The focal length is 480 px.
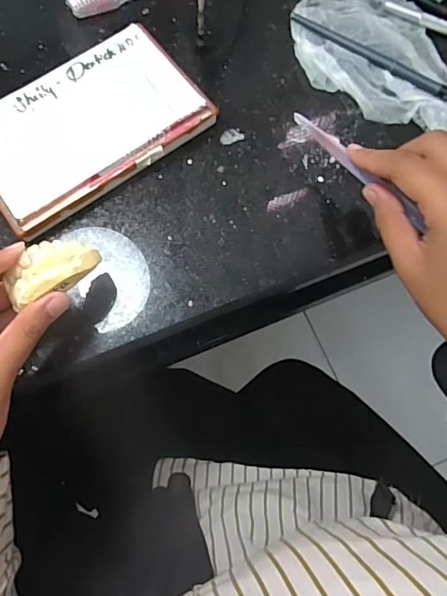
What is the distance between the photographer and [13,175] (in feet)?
0.94

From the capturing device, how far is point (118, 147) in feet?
0.98

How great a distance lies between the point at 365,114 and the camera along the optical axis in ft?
1.10

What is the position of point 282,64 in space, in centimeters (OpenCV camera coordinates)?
(4.2, -17.2, 34.5)

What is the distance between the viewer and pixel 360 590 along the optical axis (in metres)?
0.21

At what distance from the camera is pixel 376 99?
0.34 m

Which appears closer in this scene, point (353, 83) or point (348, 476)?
point (353, 83)

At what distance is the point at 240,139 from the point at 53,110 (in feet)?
0.42

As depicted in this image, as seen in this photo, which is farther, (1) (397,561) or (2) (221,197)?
(2) (221,197)

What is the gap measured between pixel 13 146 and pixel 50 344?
0.424 feet

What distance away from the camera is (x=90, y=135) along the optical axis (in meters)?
0.30

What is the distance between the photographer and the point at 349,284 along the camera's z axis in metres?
0.43

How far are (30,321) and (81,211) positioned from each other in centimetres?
9.6

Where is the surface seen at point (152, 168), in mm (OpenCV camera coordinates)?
(-48, -88, 316)

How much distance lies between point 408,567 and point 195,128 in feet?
0.89

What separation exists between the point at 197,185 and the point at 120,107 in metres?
0.07

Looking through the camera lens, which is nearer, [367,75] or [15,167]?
[15,167]

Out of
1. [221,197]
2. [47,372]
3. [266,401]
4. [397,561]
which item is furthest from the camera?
[266,401]

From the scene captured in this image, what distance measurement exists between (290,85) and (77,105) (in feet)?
0.50

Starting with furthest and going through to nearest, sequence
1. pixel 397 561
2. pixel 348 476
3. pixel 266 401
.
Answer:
pixel 266 401, pixel 348 476, pixel 397 561

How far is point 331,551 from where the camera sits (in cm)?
24.5

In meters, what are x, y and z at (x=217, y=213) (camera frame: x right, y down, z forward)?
(-0.004, -0.056, 0.311)

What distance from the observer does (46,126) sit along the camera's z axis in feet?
0.99
